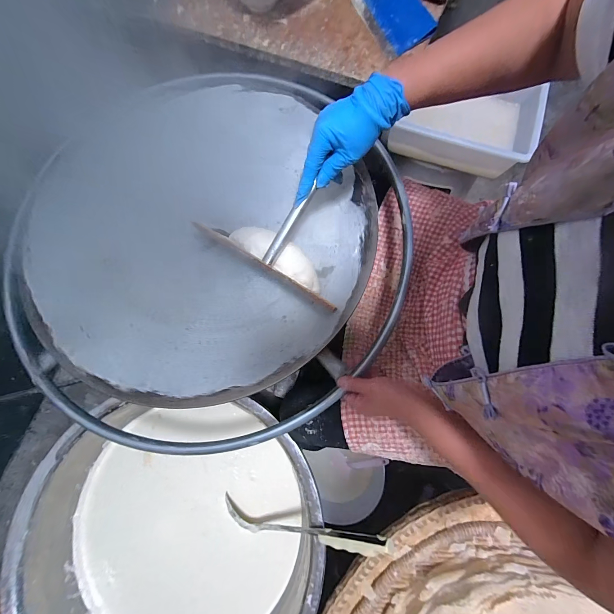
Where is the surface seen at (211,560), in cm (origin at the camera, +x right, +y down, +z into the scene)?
(-19.0, 50.6, 56.3)

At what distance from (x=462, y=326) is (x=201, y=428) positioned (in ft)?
1.85

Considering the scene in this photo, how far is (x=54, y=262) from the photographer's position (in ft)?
1.48

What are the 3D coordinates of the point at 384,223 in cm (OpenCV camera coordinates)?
(16.1, -17.4, 58.5)

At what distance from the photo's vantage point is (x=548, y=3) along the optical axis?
264mm

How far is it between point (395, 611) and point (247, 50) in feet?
3.52

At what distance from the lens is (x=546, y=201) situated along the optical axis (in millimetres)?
205

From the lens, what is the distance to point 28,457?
87.0 cm

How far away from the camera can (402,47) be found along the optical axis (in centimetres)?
56.7

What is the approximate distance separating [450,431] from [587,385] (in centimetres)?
18.3

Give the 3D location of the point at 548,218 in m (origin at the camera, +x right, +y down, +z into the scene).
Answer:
(0.180, -0.066, 0.210)

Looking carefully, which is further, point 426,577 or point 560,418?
point 426,577

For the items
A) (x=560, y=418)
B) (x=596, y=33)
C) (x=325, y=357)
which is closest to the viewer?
(x=560, y=418)

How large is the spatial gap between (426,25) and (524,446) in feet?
2.52

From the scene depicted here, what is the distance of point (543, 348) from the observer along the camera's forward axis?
0.689 ft

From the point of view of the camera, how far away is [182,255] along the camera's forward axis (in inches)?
17.86

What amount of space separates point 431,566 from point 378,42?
38.80 inches

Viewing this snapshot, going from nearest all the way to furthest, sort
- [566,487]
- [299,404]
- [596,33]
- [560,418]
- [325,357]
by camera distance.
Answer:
1. [560,418]
2. [566,487]
3. [596,33]
4. [325,357]
5. [299,404]

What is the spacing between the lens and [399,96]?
1.040 feet

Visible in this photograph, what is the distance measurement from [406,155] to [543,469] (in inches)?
30.89

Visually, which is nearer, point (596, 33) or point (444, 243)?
point (596, 33)

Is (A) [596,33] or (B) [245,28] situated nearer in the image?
(A) [596,33]

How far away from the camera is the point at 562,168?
0.660 feet
